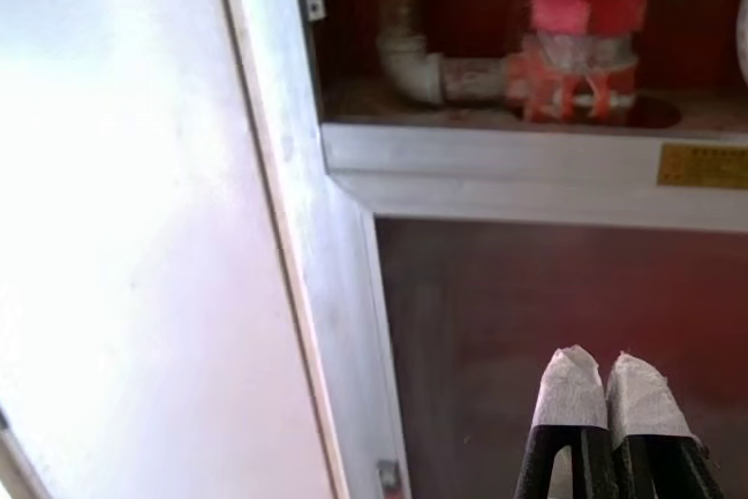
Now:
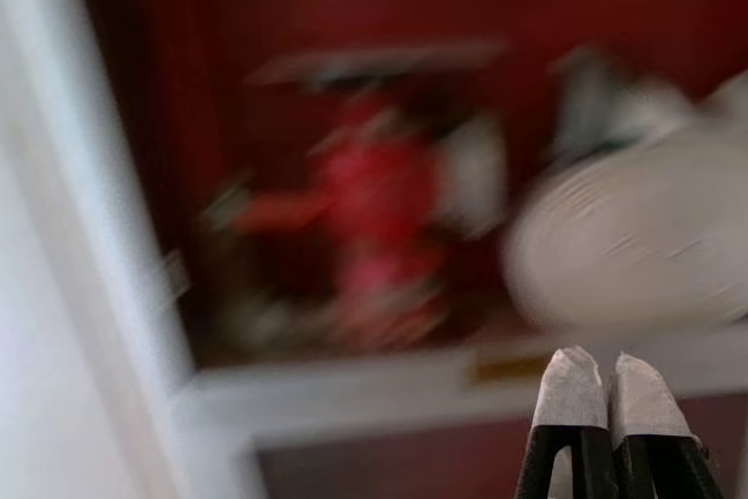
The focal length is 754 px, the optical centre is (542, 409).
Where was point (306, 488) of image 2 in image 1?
[436, 288]
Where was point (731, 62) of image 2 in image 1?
out of view
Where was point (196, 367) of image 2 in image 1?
[323, 115]
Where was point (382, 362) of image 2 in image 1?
[550, 136]
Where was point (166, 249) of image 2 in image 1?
out of view
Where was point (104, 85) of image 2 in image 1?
out of view
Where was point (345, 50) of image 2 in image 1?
out of view
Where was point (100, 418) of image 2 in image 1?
[231, 191]
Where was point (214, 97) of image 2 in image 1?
out of view
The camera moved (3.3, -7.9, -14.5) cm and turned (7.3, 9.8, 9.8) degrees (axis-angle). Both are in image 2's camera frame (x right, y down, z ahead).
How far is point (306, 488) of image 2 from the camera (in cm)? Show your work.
In image 1: (436, 288)
Lens distortion: small
With the camera's turn undone = (436, 288) rotated by (-7.3, -9.8, -9.8) degrees = (291, 413)
Shift in y = 413 − 488 = -75 px
Pixels from centre = 413 − 409 = 4 px
Depth = (focal length × move down − pixels from centre × move ahead) / shift = (754 × (-7.9) − 4 × (-14.5)) / (-75) = (-5956.6 − (-58)) / (-75) = -5898.6 / (-75) = 78.6 cm
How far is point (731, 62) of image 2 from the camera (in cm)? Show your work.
In image 1: out of view, so can't triangulate
Estimated depth ≈ 77.4 cm
